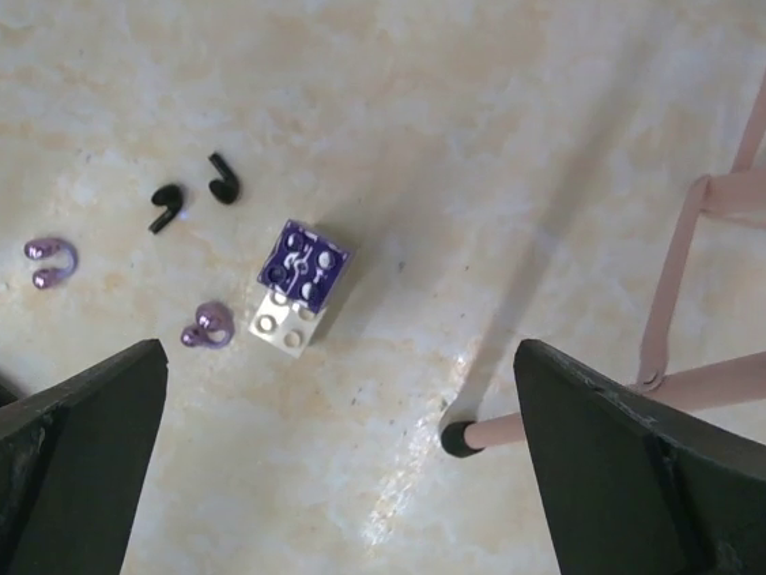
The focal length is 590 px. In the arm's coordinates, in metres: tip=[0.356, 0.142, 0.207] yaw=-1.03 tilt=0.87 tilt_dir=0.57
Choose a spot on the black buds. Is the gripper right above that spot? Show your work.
Black buds: at (166, 205)
Spot straight below the gripper: (355, 308)
Gap right in the picture ≈ -0.109 m
Gap up in the picture ≈ 0.059 m
Picture right, in the arm's axes = (cos(yaw), sin(yaw)) = (cos(-1.03), sin(-1.03)) = (0.515, -0.857)
Picture up, in the arm's axes = (-sin(yaw), cos(yaw)) = (0.857, 0.515)
Move = gap right × picture right + gap up × picture up = -0.109 × (0.515, -0.857) + 0.059 × (0.857, 0.515) = (-0.006, 0.124) m
Target = tip + move = (0.356, 0.142) + (-0.006, 0.124) = (0.350, 0.266) m
Distance to move = √((-0.006)² + 0.124²) = 0.124 m
Lined up (within 0.02 m)? 0.124 ≥ 0.02, so no
